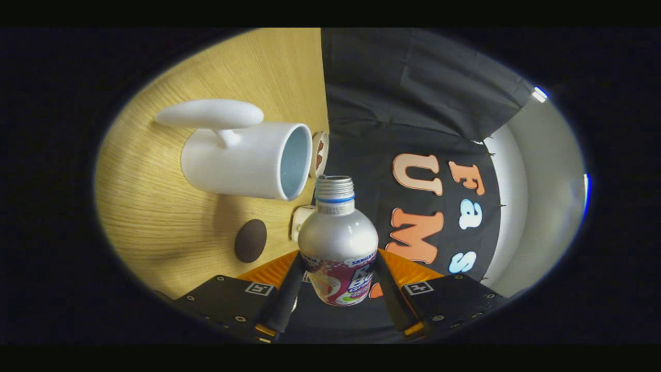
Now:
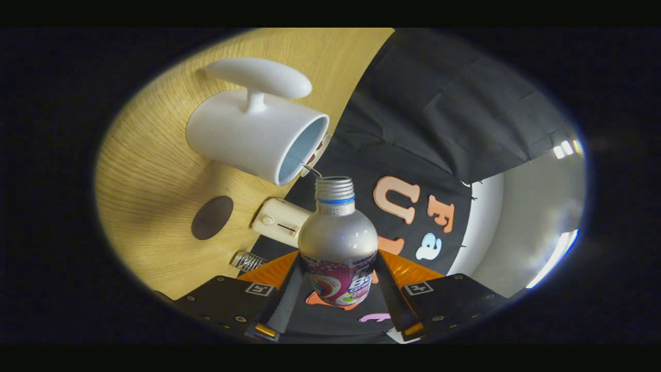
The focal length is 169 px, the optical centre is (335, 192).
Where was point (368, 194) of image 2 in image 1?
[389, 176]
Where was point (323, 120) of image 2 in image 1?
[302, 128]
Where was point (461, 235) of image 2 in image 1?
[496, 194]
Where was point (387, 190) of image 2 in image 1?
[405, 168]
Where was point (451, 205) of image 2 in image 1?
[474, 166]
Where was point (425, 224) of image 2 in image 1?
[456, 191]
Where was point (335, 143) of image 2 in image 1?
[337, 137]
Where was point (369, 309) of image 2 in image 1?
hidden
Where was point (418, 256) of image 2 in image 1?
[462, 226]
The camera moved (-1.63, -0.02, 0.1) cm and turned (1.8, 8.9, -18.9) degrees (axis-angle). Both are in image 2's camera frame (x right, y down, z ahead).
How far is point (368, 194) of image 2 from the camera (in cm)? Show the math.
Match in image 1: (389, 176)
Lens distortion: small
Corrected for the turn = (389, 176) rotated by (-1.8, -8.9, 18.9) degrees = (363, 195)
Disparity in x = 363 - 368 = -5 px, too small to triangulate
Depth by eye ≈ 84.9 cm
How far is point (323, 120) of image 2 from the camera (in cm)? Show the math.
Match in image 1: (302, 128)
Lens distortion: too large to triangulate
Depth by eye ≈ 12.0 cm
